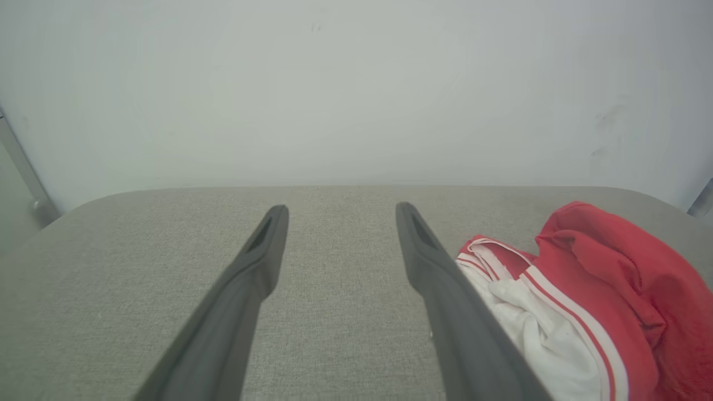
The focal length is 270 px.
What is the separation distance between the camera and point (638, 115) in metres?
0.675

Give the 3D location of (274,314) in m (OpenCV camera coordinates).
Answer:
(-0.072, 0.111, 0.246)

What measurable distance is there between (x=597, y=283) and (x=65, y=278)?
0.501 metres

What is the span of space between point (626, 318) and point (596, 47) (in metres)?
0.685

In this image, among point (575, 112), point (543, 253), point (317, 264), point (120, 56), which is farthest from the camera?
point (575, 112)

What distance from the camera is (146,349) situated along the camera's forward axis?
0.214 meters

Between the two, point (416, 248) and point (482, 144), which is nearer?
point (416, 248)

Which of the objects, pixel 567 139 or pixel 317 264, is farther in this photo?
pixel 567 139

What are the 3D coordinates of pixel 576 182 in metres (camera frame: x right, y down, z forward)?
(0.628, -0.026, 0.752)

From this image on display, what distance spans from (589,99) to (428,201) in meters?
0.551

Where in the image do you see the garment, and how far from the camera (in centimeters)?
[584,301], 20.2 centimeters

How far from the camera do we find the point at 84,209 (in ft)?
1.349

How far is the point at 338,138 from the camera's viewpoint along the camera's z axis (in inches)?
24.51

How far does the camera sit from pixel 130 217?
37.9cm

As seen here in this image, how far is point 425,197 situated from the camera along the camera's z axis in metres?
0.451

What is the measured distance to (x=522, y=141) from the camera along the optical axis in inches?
26.56

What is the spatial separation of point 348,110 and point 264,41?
0.686 ft

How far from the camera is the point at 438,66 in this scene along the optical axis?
570mm
